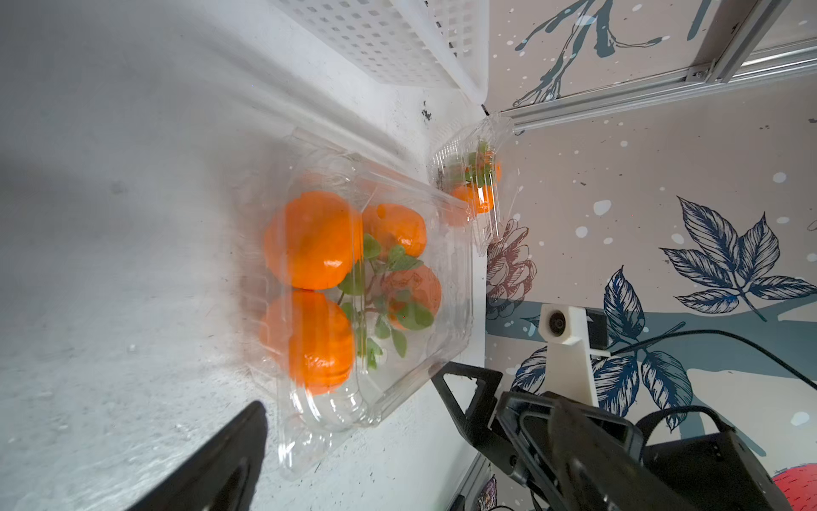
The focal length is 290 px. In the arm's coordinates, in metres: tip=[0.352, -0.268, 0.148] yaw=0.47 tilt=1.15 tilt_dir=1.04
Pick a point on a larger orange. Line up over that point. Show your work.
Larger orange: pixel (310, 251)
Where the gripper would land: (196, 354)
Error right in the picture ≈ 0.027 m
Error up in the picture ≈ 0.053 m
Picture right, in the arm's axes = (cos(yaw), sin(yaw)) = (cos(0.47), sin(0.47)) = (0.892, 0.453)
Picture up, in the arm's axes = (-sin(yaw), cos(yaw)) = (-0.453, 0.892)
Move = error right × picture right + error up × picture up = 0.027 × (0.892, 0.453) + 0.053 × (-0.453, 0.892) = (0.000, 0.060) m
Goal = tip + move = (0.352, -0.268) + (0.000, 0.060) = (0.352, -0.208) m
Distance to move = √(0.000² + 0.060²) = 0.060 m
Lined up to begin with (within 0.02 m)? 0.060 ≥ 0.02, so no
